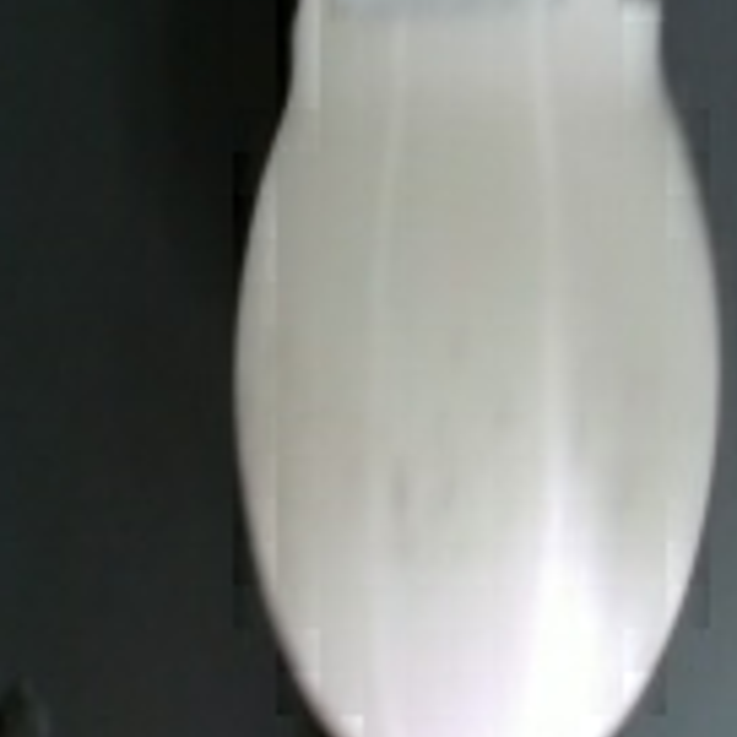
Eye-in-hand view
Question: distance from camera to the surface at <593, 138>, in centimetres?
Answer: about 8.7cm

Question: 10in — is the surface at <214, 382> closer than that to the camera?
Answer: yes

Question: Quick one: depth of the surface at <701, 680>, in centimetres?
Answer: about 15.9cm

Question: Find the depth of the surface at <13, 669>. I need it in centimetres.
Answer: about 14.9cm

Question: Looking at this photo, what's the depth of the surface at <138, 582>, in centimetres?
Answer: about 14.8cm

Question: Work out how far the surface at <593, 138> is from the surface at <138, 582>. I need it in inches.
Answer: about 3.7in

